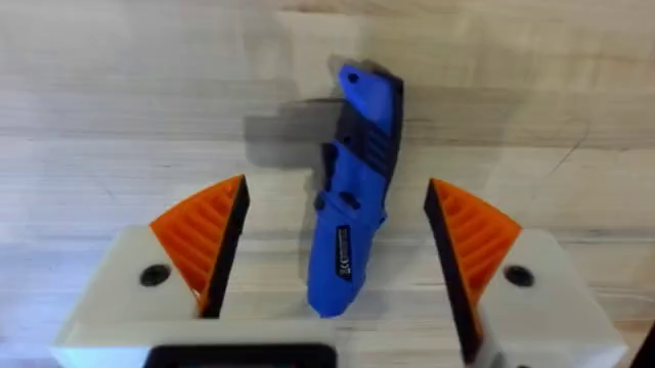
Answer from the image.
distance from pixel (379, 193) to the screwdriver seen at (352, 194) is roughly 1.9 cm
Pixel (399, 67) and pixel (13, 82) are 26.6 cm apart.
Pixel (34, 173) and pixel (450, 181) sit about 32.3 cm from each other.
